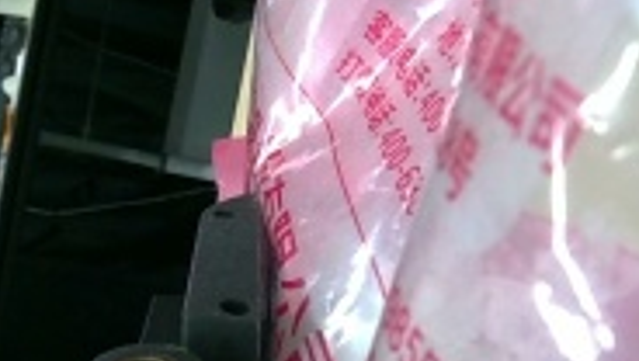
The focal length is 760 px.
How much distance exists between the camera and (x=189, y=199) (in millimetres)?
1812

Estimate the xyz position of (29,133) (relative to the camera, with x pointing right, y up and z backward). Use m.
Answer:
(-0.461, 0.074, -1.189)

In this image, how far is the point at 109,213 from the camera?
5.506ft

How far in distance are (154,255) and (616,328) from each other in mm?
1787

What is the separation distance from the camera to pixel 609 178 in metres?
0.071

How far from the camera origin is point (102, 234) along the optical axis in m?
1.697

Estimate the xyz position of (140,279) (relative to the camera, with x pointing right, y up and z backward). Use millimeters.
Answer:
(-407, -225, -1683)

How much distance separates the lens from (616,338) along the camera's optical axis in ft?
0.219

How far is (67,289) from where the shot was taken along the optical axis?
5.303 ft

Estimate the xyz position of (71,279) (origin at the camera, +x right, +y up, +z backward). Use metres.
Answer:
(-0.545, -0.217, -1.614)

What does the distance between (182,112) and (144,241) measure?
327 mm

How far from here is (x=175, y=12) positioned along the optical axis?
6.248 feet

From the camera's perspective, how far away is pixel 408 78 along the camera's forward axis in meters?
0.101

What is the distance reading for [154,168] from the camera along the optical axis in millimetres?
1726
